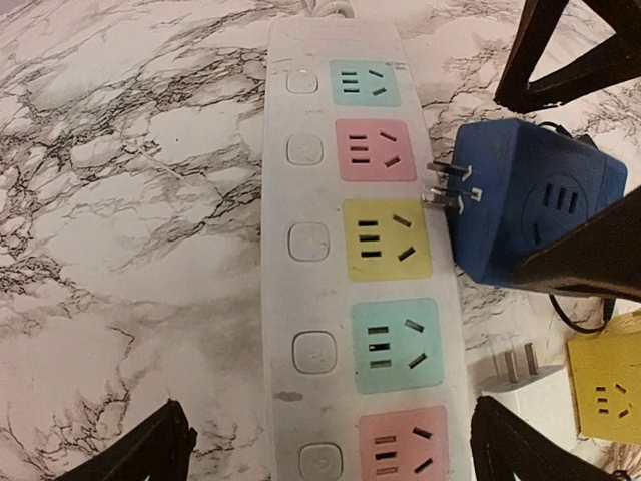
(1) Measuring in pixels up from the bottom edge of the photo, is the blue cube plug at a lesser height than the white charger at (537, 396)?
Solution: No.
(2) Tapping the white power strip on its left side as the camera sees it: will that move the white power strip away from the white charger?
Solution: No.
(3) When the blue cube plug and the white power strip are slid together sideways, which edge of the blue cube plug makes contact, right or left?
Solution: Left.
